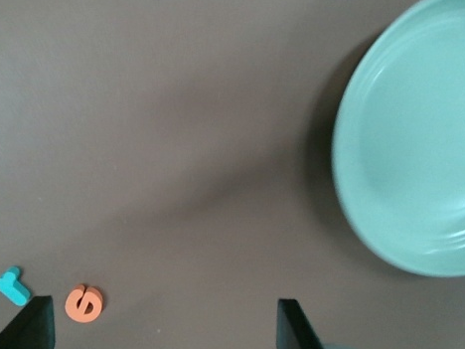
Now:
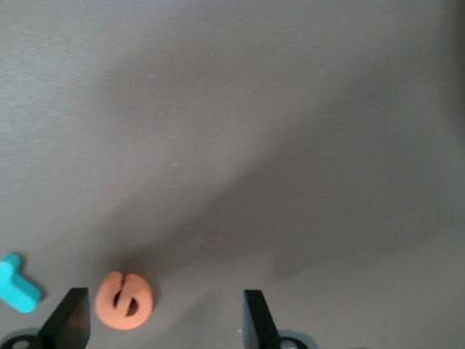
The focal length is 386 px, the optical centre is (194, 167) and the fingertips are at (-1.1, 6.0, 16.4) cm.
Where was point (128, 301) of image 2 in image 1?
[87, 304]
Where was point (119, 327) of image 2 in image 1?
[80, 321]
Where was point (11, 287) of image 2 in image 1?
[12, 289]
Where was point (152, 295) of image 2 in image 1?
[102, 301]
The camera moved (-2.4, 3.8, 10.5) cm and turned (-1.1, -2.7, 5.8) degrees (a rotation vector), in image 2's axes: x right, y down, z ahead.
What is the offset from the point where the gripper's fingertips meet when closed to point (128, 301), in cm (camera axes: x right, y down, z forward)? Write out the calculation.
Match in image 1: (87, 304)
Lens distortion: small
With the camera's turn undone = (87, 304) rotated by (1.1, 2.7, -5.8) degrees = (121, 303)
Parallax in x = 121 - 128 = -7 px, too small to triangulate
Estimated depth ≈ 17.5 cm
Right of the camera = (x - centre x) · depth / focal length = (128 - 194) · 17.5 / 386 = -3.0 cm
Down from the camera = (y - centre y) · depth / focal length = (301 - 167) · 17.5 / 386 = 6.1 cm
From the fingertips = (right, down, depth) - fingertips = (-3.0, 6.1, 17.5) - (-1.1, 6.0, 16.4) = (-1.9, 0.1, 1.1) cm
Would the fingertips close on that exact spot? maybe
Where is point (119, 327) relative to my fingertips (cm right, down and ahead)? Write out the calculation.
Match in image 1: (80, 321)
Lens distortion: small
With the camera's turn undone = (80, 321) rotated by (1.1, 2.7, -5.8) degrees = (116, 320)
Parallax in y = 320 - 327 = -7 px, too small to triangulate
Estimated depth ≈ 17.7 cm
Right of the camera = (x - centre x) · depth / focal length = (119 - 194) · 17.7 / 386 = -3.4 cm
Down from the camera = (y - centre y) · depth / focal length = (327 - 167) · 17.7 / 386 = 7.3 cm
From the fingertips = (right, down, depth) - fingertips = (-3.4, 7.3, 17.7) - (-1.1, 6.0, 16.4) = (-2.3, 1.3, 1.3) cm
Would the fingertips close on that exact spot? maybe
